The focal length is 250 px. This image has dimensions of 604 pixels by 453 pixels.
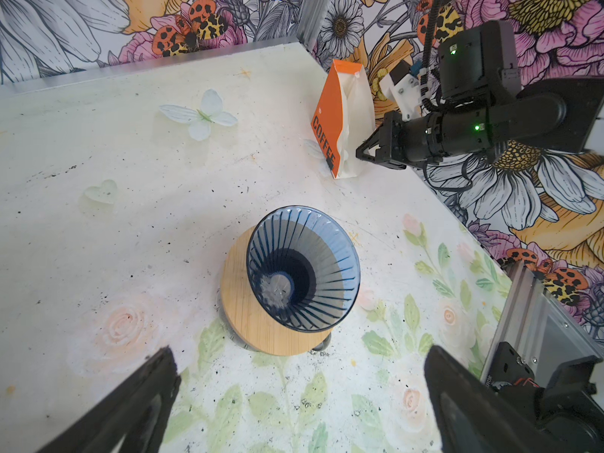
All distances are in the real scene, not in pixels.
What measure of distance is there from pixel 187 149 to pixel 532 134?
42.2cm

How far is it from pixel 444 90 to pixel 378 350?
331 mm

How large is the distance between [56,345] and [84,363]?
31mm

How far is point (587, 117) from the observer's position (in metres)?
0.218

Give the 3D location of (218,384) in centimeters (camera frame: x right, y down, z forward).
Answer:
(-9.1, 16.1, 28.4)

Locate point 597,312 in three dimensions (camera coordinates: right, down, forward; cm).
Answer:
(60.9, 16.5, 52.9)

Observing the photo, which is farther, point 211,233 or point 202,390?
point 211,233

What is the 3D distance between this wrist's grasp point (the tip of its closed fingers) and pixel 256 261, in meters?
0.122

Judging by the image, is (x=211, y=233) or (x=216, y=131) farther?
(x=216, y=131)

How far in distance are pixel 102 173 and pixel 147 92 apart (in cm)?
15.4

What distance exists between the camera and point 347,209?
1.482ft

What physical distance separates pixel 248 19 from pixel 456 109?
46.5cm

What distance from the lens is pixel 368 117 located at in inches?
16.81

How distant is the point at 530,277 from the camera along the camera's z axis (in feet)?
1.852

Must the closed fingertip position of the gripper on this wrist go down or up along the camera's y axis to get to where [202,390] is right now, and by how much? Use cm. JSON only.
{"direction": "down", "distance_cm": 11.5}

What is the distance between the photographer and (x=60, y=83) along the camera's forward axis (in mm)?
359

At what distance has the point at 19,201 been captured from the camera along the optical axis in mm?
284

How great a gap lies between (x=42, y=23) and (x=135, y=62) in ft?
0.392

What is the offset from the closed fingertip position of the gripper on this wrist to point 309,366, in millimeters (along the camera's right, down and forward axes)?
(10, 116, 229)

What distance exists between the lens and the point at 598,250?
18.84 inches

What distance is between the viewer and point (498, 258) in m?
0.606

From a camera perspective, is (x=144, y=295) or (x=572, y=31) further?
(x=572, y=31)

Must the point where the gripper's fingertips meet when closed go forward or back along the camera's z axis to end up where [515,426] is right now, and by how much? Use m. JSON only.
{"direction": "back", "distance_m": 0.034}

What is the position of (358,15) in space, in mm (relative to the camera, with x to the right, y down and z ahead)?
(127, -447, 561)

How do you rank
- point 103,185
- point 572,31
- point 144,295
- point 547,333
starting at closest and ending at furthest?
1. point 144,295
2. point 103,185
3. point 572,31
4. point 547,333

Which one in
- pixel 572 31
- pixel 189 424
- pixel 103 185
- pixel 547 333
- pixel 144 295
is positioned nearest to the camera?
pixel 189 424

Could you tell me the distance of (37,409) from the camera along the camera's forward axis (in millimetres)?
230
